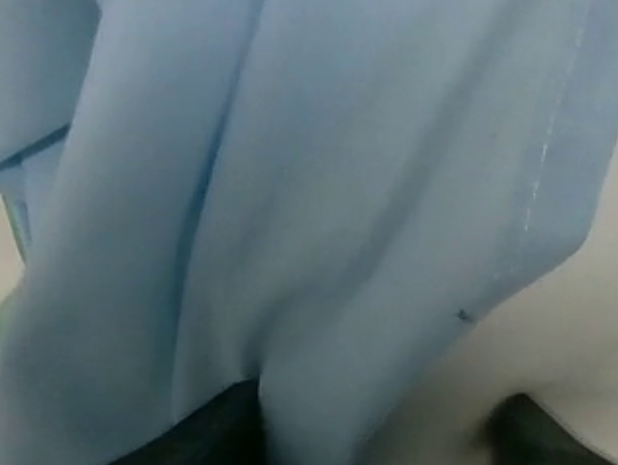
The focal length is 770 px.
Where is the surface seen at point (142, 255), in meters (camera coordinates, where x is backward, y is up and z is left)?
(-0.139, -0.004, 0.029)

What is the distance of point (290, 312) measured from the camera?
127mm

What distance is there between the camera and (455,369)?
0.127 m

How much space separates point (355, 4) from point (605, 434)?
0.087 metres

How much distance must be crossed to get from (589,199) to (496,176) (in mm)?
15

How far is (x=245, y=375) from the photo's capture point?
0.135 metres

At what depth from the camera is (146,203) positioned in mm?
136

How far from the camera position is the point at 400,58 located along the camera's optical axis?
0.377 feet

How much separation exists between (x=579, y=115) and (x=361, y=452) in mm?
65

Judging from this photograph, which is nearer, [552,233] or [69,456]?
[552,233]

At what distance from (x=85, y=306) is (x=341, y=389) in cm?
4.9

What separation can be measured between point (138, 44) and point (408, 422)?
7.6cm

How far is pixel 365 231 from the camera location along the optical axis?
0.119 meters

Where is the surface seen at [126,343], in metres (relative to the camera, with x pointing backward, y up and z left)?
(-0.145, -0.021, 0.033)

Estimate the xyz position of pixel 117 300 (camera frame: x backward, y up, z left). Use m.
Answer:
(-0.141, -0.012, 0.034)

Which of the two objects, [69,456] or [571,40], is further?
[69,456]

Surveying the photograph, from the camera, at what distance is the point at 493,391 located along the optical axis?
0.129 metres

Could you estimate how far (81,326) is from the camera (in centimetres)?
14.2

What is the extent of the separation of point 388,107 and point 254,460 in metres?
0.066

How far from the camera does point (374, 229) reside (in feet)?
0.390
